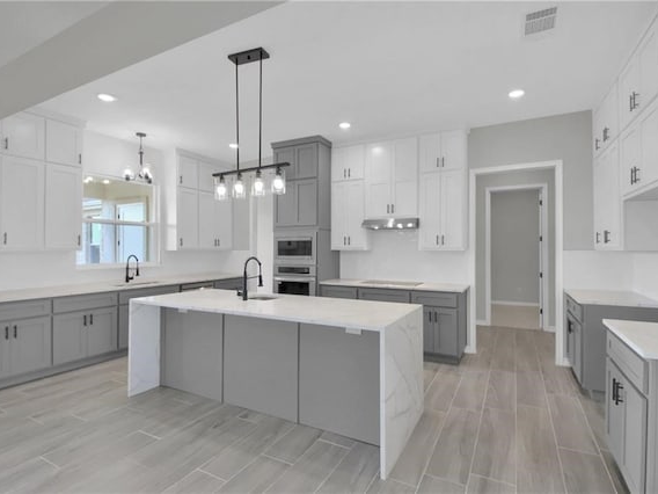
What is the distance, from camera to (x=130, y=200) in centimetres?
534

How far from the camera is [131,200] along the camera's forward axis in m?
5.35

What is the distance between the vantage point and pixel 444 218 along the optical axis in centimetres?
437

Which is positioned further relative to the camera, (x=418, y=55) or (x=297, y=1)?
(x=418, y=55)

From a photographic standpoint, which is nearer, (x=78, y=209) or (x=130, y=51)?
(x=130, y=51)

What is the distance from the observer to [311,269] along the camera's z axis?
191 inches

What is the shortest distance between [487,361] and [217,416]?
122 inches

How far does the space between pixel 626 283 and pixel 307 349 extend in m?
3.54

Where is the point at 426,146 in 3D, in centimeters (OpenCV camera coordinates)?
(130, -133, 449)

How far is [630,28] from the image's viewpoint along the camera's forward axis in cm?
235

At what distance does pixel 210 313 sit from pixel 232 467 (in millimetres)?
1316

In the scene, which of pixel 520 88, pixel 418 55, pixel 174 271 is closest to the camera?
pixel 418 55

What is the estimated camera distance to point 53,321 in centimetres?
375

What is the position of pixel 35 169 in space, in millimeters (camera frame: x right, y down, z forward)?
(-3288, -864, 3958)

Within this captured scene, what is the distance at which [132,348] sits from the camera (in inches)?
125

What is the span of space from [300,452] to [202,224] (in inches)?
177

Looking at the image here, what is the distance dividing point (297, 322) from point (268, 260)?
375 cm

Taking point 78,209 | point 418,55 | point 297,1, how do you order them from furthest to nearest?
1. point 78,209
2. point 418,55
3. point 297,1

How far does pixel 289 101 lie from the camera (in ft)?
12.0

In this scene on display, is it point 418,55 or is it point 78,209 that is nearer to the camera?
point 418,55

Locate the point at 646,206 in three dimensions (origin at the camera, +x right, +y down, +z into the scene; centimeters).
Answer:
(274, -34, 286)

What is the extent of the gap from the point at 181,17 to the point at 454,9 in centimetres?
171

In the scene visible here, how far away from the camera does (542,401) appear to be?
2970mm
